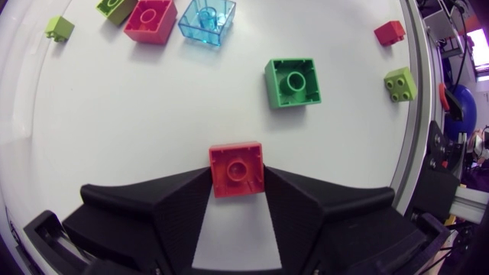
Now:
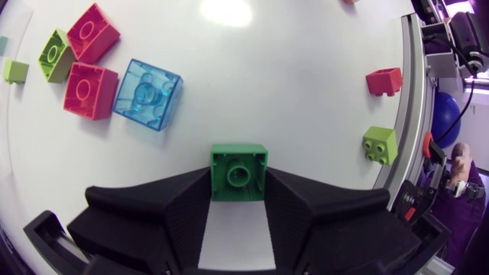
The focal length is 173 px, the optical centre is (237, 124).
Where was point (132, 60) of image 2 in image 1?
out of view
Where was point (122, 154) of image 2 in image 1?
[173, 75]
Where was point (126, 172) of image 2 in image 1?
[174, 92]
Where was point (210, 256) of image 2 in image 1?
[254, 202]
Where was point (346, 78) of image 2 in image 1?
[357, 29]
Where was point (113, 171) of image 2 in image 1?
[159, 93]
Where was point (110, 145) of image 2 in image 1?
[161, 68]
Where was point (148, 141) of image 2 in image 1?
[201, 61]
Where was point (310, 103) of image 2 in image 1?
[333, 41]
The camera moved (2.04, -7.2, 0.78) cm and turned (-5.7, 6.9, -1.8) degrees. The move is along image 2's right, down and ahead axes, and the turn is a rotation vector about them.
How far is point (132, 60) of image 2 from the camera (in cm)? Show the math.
In image 1: out of view, so can't triangulate
Depth ~ 7.8 cm
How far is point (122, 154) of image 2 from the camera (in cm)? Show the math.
In image 1: (173, 75)
Lens distortion: too large to triangulate
Depth ~ 10.2 cm
